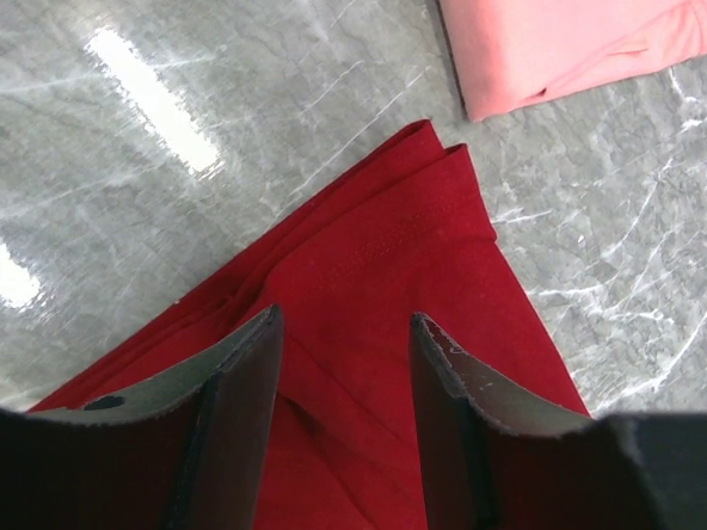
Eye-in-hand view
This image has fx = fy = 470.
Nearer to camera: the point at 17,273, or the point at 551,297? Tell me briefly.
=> The point at 17,273, I think.
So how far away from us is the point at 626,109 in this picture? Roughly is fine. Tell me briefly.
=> Approximately 27 cm.
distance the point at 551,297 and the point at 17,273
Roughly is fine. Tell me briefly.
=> Estimated: 26 cm.
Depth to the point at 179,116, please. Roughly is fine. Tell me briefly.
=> 18 cm, roughly.
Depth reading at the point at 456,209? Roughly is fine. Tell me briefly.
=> 22 cm.
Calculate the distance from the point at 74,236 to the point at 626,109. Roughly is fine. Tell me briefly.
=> 30 cm
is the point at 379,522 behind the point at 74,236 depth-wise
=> yes
